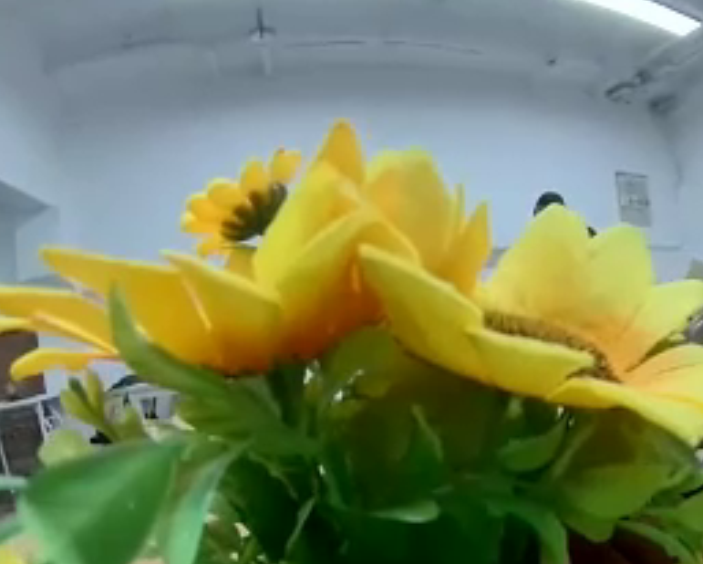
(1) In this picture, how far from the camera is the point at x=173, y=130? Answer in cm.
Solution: 321.1 cm
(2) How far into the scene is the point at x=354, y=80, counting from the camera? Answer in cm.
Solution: 337.9 cm
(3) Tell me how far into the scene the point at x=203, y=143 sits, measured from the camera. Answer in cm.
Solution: 322.7 cm
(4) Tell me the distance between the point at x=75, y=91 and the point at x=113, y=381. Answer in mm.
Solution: 2377 mm
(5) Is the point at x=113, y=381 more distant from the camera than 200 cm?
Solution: Yes
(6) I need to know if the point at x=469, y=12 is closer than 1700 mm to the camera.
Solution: No
